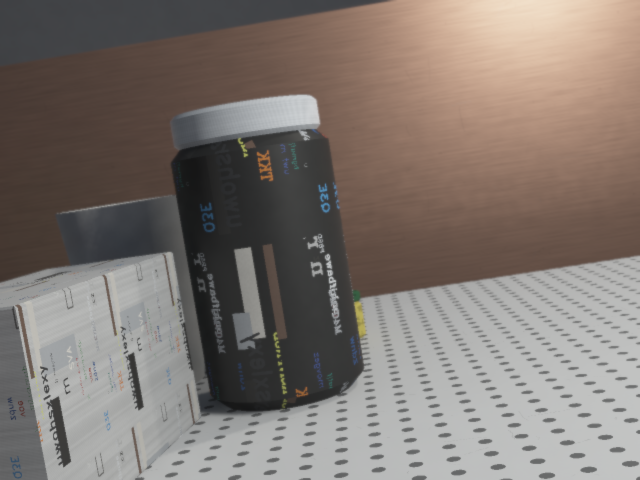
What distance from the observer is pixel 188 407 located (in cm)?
37.0

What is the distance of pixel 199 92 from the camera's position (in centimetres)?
92.3

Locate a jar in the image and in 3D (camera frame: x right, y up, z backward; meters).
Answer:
[266,253], at (-0.023, -0.006, -0.365)

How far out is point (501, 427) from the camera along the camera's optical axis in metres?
0.308

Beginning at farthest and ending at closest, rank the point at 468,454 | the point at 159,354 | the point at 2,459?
the point at 159,354 → the point at 468,454 → the point at 2,459

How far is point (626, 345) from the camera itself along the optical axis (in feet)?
1.286

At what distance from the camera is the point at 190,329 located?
449 mm

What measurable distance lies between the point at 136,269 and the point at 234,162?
0.201 feet

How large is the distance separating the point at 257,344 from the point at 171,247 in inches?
3.65

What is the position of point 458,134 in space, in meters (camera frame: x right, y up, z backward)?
(0.147, 0.112, -0.919)

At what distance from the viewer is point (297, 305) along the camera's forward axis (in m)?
0.369

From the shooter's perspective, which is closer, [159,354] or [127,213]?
[159,354]

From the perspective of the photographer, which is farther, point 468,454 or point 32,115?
point 32,115

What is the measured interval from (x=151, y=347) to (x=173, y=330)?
24mm

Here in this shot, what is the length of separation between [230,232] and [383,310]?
23.3 cm

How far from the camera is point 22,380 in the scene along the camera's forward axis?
0.842 ft

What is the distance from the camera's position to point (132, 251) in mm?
427

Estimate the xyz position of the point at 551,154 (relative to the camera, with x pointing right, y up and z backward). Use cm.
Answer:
(24.5, 9.1, -91.8)
